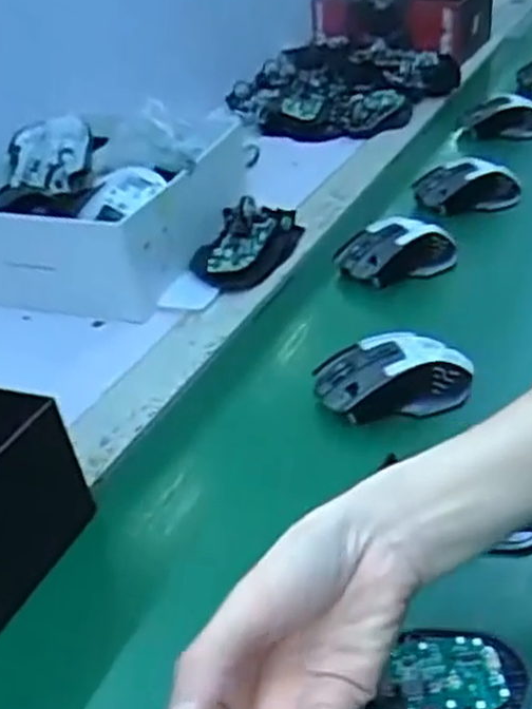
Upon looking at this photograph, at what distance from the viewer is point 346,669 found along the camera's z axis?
0.29 meters

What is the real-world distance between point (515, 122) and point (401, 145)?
136 mm

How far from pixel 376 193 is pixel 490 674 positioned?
1.904ft

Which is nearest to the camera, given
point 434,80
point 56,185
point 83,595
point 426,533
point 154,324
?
point 426,533

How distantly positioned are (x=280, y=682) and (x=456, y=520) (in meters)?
0.10

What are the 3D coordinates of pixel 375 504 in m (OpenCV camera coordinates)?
(0.044, 0.060, 0.305)

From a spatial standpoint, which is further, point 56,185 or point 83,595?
point 56,185

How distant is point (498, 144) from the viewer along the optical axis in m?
0.92

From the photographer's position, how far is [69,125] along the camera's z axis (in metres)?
0.84

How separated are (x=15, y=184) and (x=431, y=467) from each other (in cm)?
56.5

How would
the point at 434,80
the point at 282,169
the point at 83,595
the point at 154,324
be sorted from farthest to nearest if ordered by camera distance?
the point at 434,80 → the point at 282,169 → the point at 154,324 → the point at 83,595

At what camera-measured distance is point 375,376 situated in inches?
20.80

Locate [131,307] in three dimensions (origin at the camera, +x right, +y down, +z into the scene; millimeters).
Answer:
(-110, -36, 691)

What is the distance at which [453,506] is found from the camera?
309 mm

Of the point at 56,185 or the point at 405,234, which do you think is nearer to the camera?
the point at 405,234

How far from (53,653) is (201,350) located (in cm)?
27.5

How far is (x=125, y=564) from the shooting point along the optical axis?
0.47 meters

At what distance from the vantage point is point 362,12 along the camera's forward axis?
48.13 inches

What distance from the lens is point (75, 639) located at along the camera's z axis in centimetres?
43.2

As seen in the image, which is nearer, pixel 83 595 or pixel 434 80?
pixel 83 595

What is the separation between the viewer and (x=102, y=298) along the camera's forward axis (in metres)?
0.69

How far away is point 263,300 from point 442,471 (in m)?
0.40

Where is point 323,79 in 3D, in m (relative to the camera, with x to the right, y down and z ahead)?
(0.083, -0.363, 1.110)
